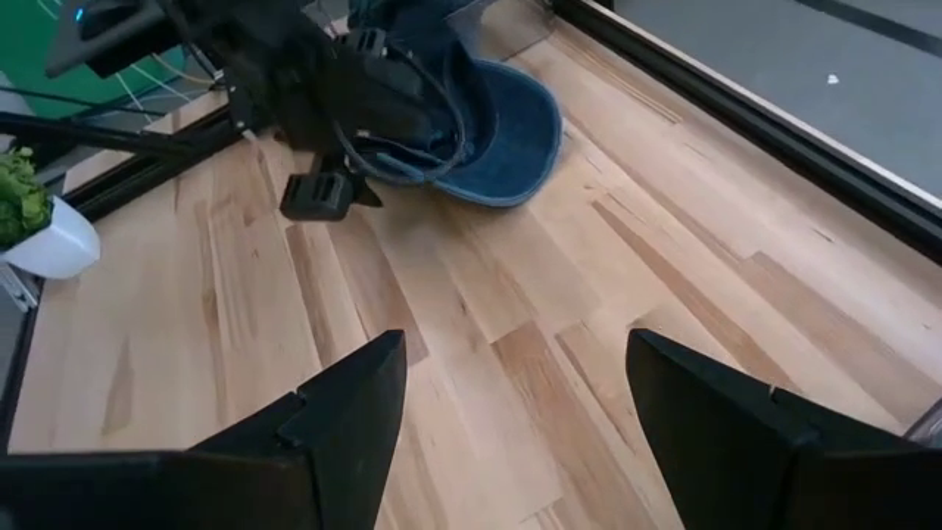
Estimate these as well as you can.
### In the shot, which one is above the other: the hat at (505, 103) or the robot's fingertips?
The hat at (505, 103).

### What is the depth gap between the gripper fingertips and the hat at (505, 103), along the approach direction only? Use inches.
16 inches.

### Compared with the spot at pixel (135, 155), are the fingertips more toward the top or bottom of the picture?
Bottom.

